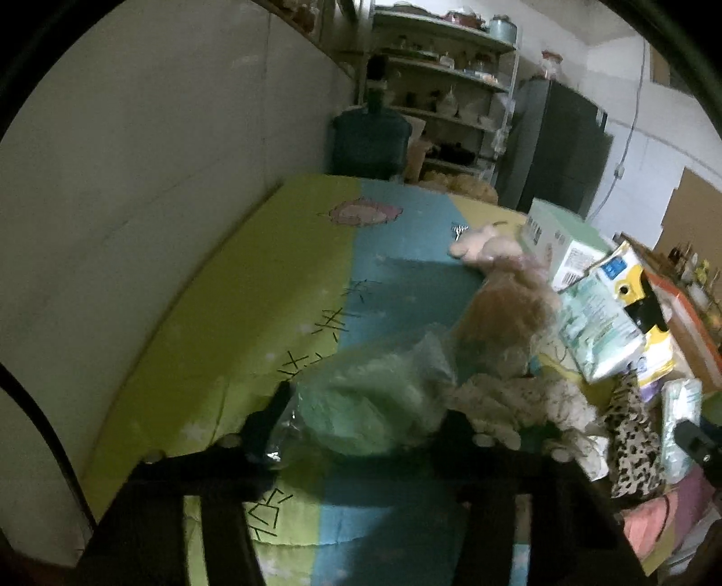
**Tell me the distance from the camera to the green box at (560, 244). (in cm) Reply in plain English.**
The depth of the green box at (560, 244) is 17.5 centimetres.

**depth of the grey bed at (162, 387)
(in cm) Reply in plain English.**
I'd need a view that shows the grey bed, and this one doesn't.

**Is there a dark fridge in view? (yes/no)**
yes

**More than 30 centimetres between the camera and the surface at (153, 333)? (yes/no)**
no

**Which is closer to where the photo was taken from, the surface at (194, 242) or the surface at (409, 493)? Reply in plain English.**
From the camera's viewpoint, the closer of the surface at (194, 242) and the surface at (409, 493) is the surface at (409, 493).

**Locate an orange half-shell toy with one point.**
This image doesn't seem to have an orange half-shell toy in it.

